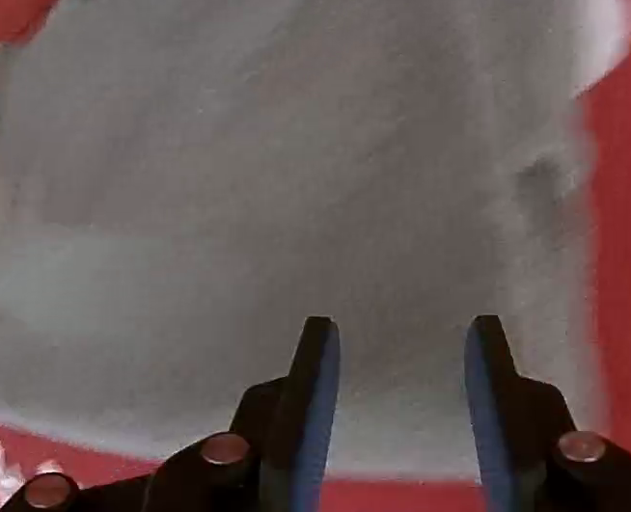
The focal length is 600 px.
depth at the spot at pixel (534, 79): 15.6cm
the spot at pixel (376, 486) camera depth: 19.8cm
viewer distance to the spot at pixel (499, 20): 16.7cm
